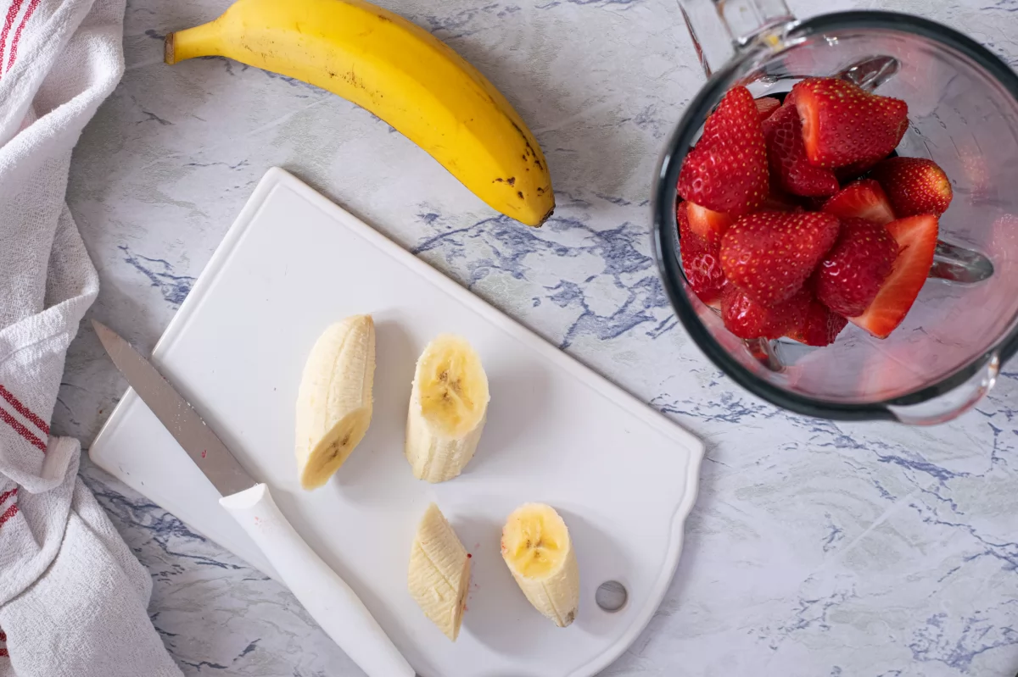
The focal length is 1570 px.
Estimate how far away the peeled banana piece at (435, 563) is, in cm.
72.2
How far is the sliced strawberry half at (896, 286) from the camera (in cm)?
62.6
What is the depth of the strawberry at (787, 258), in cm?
60.9
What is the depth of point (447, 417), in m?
0.71
